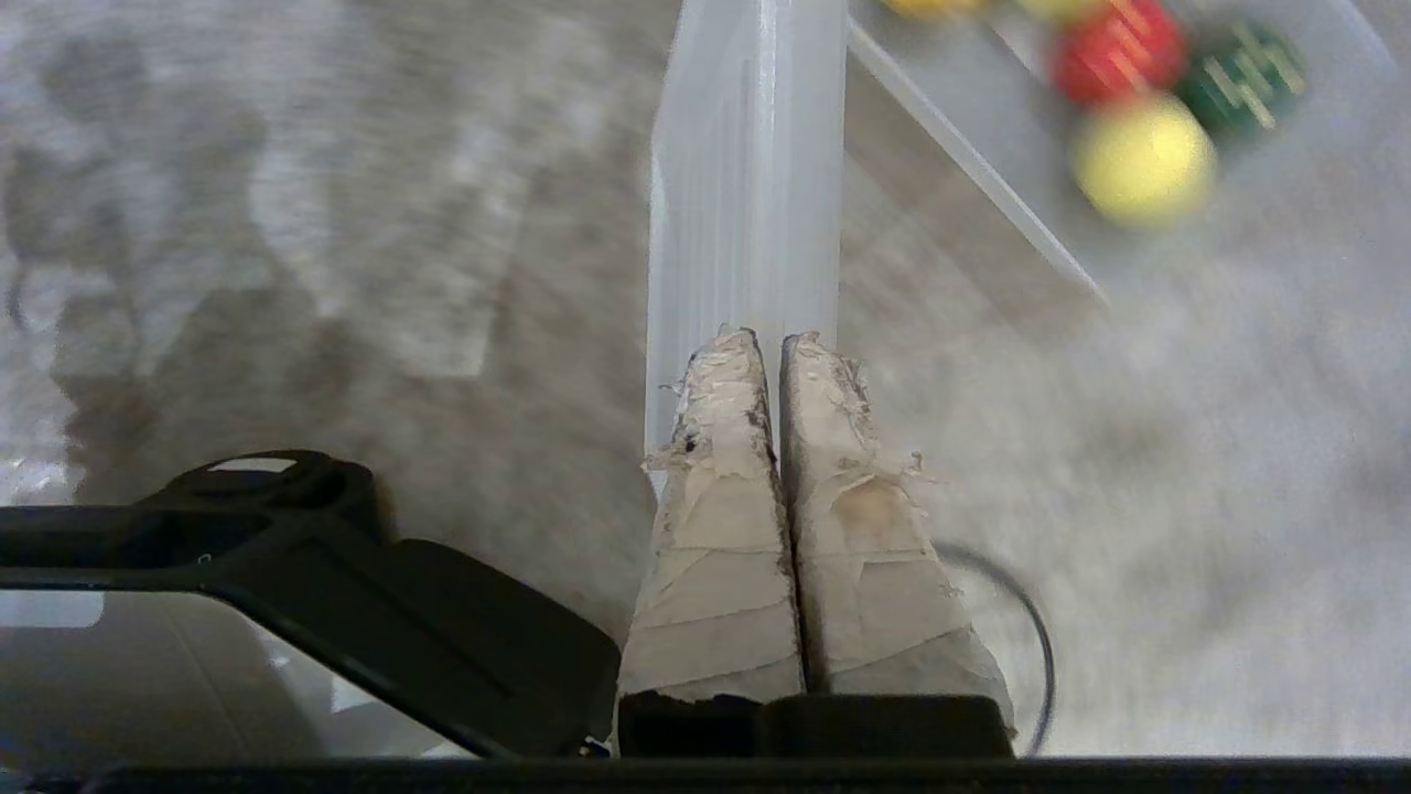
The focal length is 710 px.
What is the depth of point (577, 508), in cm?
52.8
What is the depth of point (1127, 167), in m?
0.40
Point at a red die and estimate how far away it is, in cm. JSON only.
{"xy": [1119, 62], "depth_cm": 38.4}
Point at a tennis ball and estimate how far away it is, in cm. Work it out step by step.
Pixel: (1143, 150)
Opposite edges: (1124, 103), (1163, 220)
Span in the image = sqrt((1163 - 1124)**2 + (220 - 103)**2) = 123 px
Real span ~ 7.0 cm
Distance from the camera = focal length * real span / span in the image = 710 * 7.0 / 123 = 40.4 cm
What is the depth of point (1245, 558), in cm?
49.9
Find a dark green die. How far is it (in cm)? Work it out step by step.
Pixel: (1241, 84)
Opposite edges: (1208, 46), (1279, 117)
Span in the image = sqrt((1279 - 1208)**2 + (117 - 46)**2) = 100 px
Real span ~ 5.5 cm
Distance from the camera = focal length * real span / span in the image = 710 * 5.5 / 100 = 39.0 cm
